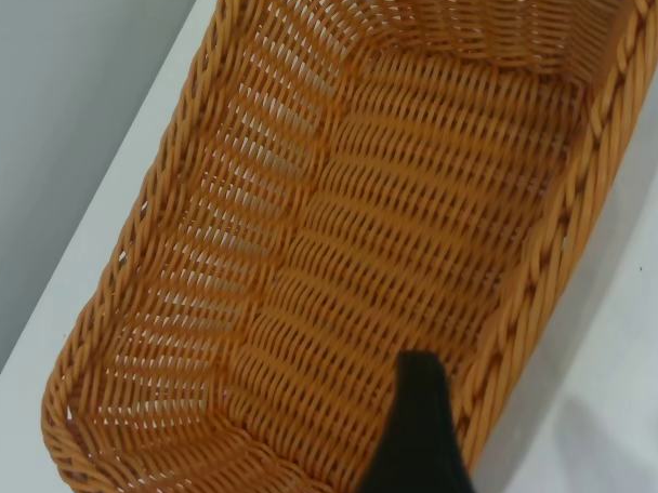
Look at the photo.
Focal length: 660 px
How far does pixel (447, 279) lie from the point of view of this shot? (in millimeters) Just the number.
315

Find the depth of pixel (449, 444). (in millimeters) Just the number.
95

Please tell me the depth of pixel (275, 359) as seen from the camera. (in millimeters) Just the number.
353

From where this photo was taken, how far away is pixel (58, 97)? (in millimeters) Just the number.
467

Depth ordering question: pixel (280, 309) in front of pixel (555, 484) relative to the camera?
No.

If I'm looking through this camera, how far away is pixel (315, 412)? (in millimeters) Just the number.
333

